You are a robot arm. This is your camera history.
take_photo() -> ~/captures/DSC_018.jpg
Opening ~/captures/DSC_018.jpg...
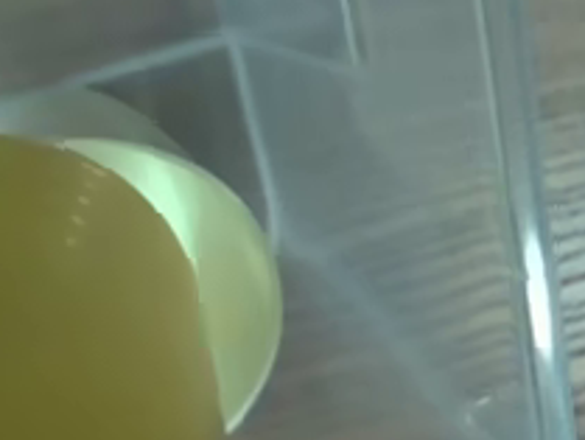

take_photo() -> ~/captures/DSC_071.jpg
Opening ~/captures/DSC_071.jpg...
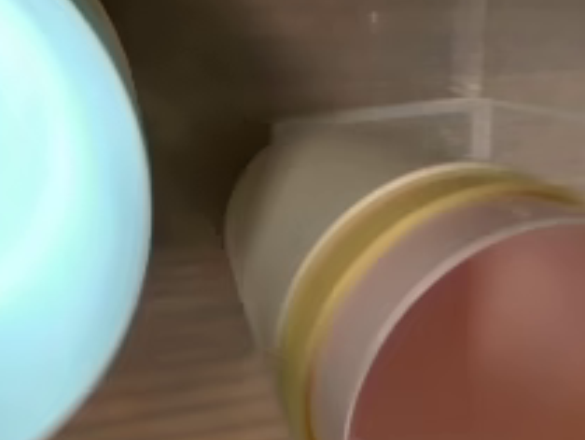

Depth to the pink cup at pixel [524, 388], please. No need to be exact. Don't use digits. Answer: Seventeen centimetres
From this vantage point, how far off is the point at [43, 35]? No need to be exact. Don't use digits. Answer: Nineteen centimetres
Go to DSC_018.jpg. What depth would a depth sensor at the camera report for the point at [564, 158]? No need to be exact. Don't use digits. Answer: Thirty centimetres
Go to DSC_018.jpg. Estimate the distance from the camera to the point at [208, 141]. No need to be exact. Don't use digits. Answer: Twenty-six centimetres
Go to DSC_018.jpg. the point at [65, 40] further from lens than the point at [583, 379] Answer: Nope
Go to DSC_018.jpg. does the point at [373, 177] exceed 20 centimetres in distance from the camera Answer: Yep
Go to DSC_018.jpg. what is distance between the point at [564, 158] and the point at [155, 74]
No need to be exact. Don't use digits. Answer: Fourteen centimetres
